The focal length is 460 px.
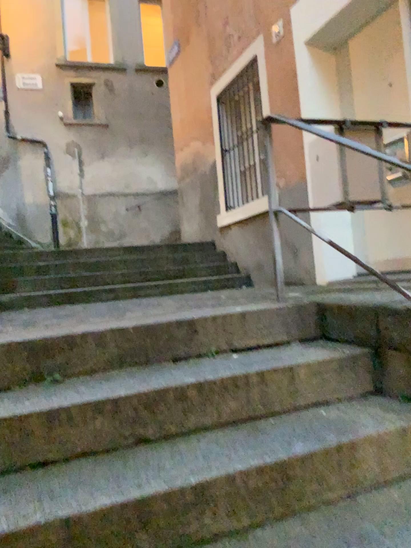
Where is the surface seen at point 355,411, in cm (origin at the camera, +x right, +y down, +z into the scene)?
(55, 52, 165)

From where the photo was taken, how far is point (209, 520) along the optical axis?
1162mm

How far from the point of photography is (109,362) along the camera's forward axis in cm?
170

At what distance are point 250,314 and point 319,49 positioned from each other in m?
2.92

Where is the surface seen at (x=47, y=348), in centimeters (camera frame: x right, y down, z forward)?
(-56, 29, 162)

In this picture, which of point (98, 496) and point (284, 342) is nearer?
point (98, 496)

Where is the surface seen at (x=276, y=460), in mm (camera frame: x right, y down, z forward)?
(202, 542, 1283)

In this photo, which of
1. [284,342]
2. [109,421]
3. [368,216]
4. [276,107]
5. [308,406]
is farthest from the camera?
[276,107]

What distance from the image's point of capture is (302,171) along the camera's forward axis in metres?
4.32

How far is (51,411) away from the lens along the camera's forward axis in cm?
135

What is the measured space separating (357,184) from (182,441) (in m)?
1.68

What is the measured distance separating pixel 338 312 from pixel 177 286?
2.95m

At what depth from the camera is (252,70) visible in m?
4.77

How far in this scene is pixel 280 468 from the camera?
49.3 inches

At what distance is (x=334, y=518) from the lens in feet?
4.16

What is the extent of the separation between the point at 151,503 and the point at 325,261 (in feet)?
9.35

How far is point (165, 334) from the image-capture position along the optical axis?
1785 mm

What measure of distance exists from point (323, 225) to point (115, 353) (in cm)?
255

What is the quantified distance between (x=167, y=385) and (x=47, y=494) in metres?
0.53

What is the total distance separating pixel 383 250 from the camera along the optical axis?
12.0 feet

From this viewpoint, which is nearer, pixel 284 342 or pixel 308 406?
pixel 308 406

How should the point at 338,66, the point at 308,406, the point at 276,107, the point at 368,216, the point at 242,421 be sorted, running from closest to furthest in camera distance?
the point at 242,421 < the point at 308,406 < the point at 368,216 < the point at 338,66 < the point at 276,107

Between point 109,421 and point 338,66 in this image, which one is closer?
point 109,421
